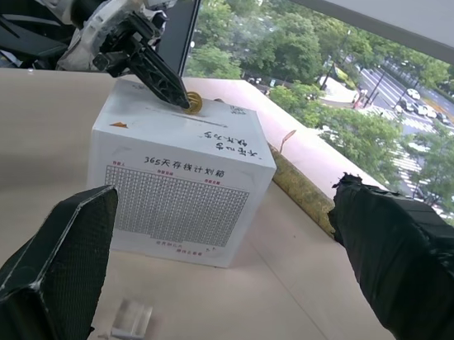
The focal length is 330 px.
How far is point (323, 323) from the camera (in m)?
0.344
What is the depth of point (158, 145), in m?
0.290
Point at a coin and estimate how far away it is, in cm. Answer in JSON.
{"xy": [195, 101], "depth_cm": 34.6}
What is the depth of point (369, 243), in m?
0.082
